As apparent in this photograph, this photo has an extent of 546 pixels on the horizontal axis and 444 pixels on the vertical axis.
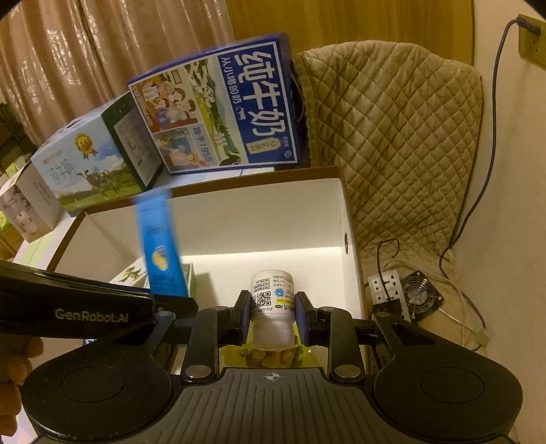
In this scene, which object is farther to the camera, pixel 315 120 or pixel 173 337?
pixel 315 120

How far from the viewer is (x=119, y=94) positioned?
3.475 ft

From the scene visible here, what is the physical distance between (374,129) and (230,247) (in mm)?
331

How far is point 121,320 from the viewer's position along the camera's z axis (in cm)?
9.7

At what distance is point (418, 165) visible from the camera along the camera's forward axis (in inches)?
18.35

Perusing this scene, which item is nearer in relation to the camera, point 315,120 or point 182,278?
point 182,278

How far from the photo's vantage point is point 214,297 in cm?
29.6

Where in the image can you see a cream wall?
(512, 170)

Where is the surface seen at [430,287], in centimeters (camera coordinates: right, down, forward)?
(38.4, 12.4, 52.6)

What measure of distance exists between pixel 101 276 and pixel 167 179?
0.863 ft

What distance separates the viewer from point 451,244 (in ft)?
1.914

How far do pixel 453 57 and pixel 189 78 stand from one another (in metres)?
0.524

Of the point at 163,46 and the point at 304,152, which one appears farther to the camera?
the point at 163,46

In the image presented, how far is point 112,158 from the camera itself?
0.394m

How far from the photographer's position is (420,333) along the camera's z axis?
6.9 centimetres

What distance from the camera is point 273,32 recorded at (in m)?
0.324

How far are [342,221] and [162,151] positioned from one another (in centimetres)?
38.6

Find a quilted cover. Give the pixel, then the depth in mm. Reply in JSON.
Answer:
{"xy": [392, 136], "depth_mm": 430}

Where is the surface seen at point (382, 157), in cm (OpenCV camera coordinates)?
(21.9, -15.6, 45.9)
